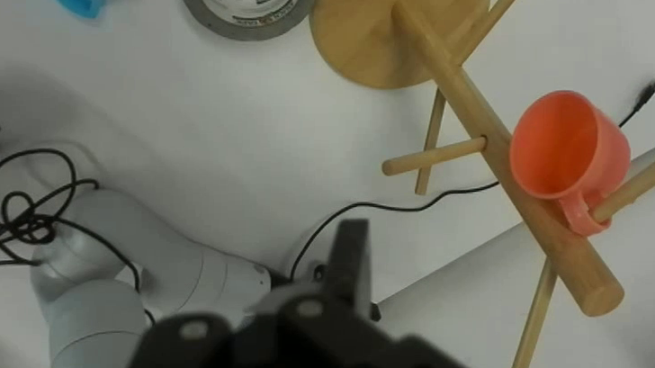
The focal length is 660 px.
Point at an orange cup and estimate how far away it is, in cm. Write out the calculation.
Position in the image: (569, 142)
Edge pixels: (542, 198), (608, 118)
Apparent size = √((608 - 542)² + (198 - 118)²) = 104 px
Physical size ≈ 5.2 cm
Distance from the camera = focal length × physical size / apparent size = 660 × 5.2 / 104 = 33.0 cm
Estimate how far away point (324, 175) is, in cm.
66.8
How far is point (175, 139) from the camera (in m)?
0.591
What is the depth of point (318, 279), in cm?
73.2
